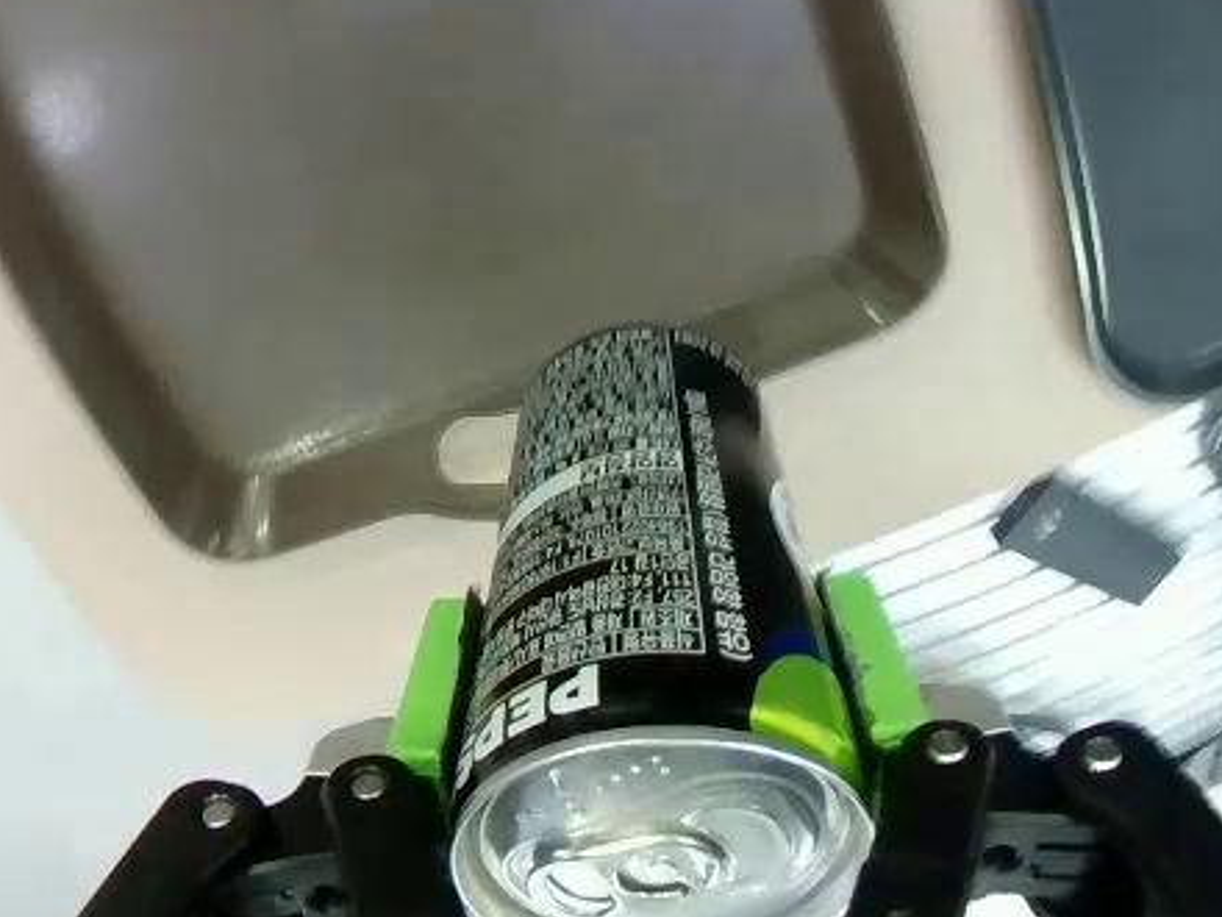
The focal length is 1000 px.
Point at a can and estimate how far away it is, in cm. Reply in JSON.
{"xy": [659, 812], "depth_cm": 10.1}
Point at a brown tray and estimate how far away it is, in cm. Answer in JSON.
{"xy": [381, 20], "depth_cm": 28.0}
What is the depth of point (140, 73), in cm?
27.9
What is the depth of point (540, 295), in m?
0.33
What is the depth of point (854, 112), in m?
0.30
